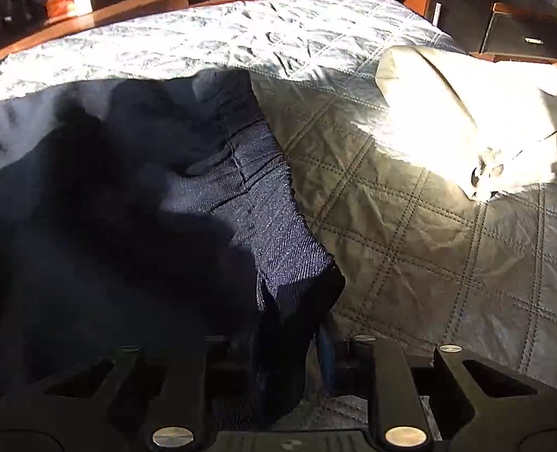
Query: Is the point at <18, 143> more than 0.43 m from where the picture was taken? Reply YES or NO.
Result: NO
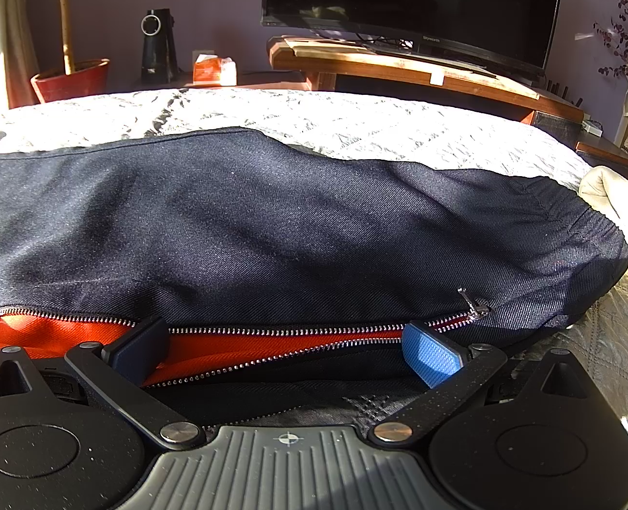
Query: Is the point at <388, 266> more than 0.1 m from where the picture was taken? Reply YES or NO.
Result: YES
